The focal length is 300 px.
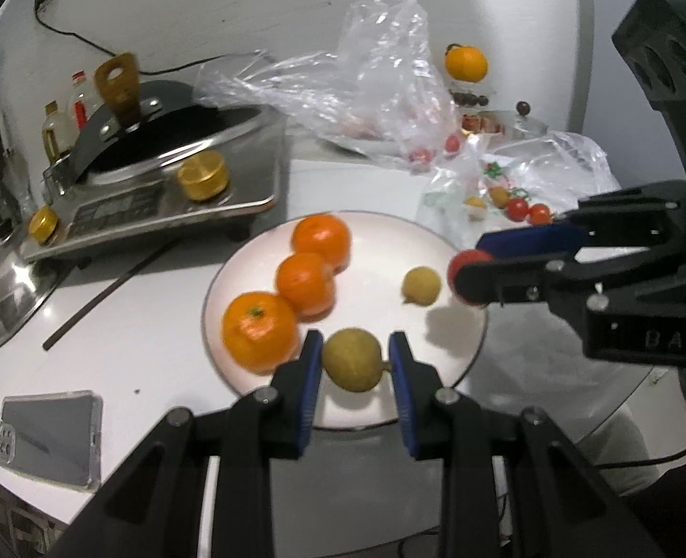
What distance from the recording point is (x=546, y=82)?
0.594 meters

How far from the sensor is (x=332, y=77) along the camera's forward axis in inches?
14.73

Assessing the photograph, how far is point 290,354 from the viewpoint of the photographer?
16.0cm

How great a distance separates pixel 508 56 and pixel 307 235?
2.717 ft

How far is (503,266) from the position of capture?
0.104m

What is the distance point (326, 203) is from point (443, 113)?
23.7 centimetres

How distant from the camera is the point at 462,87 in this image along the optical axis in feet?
1.698

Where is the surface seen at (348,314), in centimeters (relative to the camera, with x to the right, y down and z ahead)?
(0.3, 2.4, 19.7)

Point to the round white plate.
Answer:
(380,417)

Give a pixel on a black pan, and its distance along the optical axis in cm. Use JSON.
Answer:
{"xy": [172, 132], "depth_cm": 28.5}

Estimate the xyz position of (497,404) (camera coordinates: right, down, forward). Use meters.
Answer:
(0.089, 0.074, 0.143)

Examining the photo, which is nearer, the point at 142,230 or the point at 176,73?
the point at 142,230

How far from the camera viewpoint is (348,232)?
0.711 ft

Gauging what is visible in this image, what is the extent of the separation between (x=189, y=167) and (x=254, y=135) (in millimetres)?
116

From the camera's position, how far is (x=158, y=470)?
51mm

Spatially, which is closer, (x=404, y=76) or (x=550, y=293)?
(x=550, y=293)

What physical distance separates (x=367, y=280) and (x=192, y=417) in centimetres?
16.8

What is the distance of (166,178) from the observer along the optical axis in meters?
0.227

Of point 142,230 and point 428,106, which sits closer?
point 142,230

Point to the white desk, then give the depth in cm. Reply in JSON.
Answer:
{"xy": [163, 341], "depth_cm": 19.0}
